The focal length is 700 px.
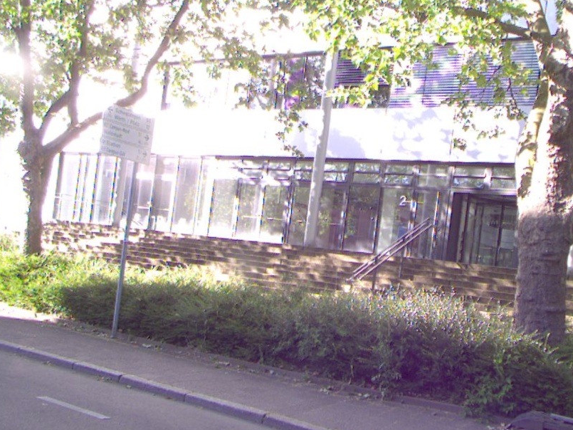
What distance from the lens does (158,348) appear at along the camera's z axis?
11.0 meters

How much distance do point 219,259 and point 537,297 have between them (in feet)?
42.4

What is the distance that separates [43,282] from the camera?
13.2m

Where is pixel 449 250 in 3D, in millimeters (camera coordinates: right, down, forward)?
(5281, 1112, 22403)

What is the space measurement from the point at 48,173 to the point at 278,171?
1726cm

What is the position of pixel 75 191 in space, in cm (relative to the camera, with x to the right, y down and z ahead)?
(-963, -99, 3301)

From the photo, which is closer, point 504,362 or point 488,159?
point 504,362

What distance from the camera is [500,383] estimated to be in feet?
26.0

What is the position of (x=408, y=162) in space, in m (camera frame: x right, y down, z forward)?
(4.09, -1.67, 23.48)

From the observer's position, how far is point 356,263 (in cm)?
1848

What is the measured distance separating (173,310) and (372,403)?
13.9 feet

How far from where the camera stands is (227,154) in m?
27.8

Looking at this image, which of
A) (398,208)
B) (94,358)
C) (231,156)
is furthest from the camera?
(231,156)

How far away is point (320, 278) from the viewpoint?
17.9 m

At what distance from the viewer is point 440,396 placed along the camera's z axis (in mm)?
8434

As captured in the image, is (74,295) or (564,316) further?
(74,295)

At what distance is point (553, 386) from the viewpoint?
7621 mm

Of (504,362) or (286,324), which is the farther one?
(286,324)

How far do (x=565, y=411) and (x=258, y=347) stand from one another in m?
4.31

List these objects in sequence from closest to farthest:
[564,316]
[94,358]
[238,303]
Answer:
[564,316], [94,358], [238,303]

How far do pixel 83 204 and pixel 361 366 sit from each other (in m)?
26.3

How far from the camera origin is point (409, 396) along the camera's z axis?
8.58m

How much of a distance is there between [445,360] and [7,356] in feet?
19.2
